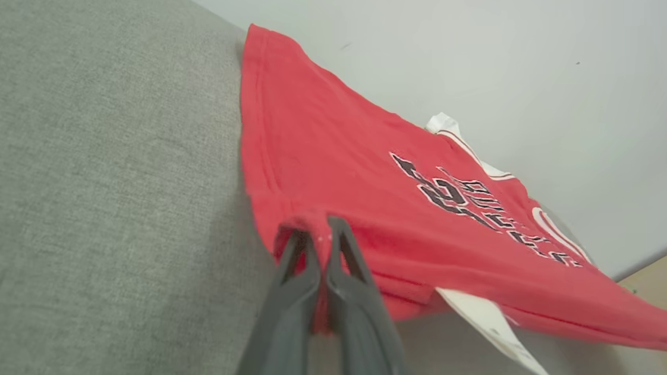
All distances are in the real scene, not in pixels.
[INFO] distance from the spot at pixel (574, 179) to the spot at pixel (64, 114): 39.2 in.
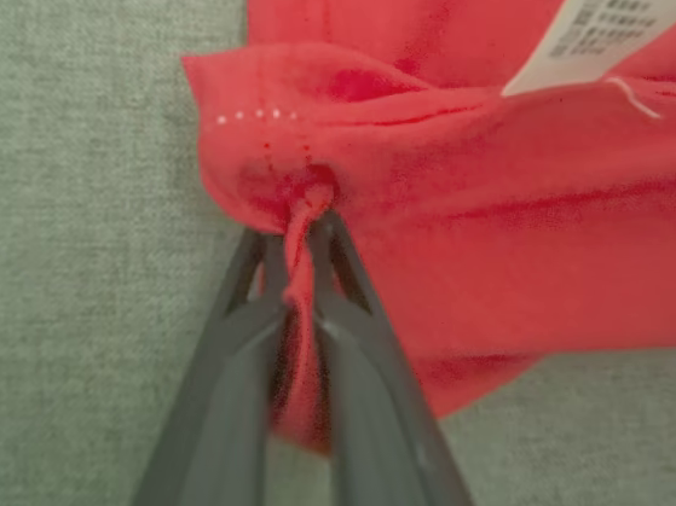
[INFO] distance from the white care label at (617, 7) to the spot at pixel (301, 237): 2.5 in.
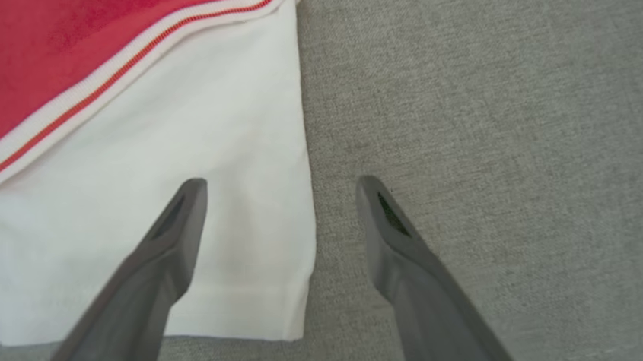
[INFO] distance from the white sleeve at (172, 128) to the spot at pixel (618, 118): 6.2 in.
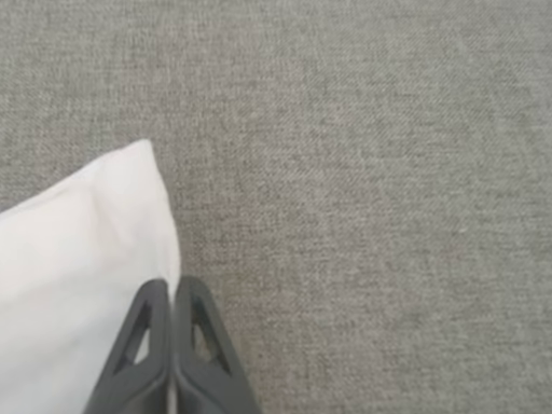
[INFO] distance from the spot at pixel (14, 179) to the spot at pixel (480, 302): 4.1 in.
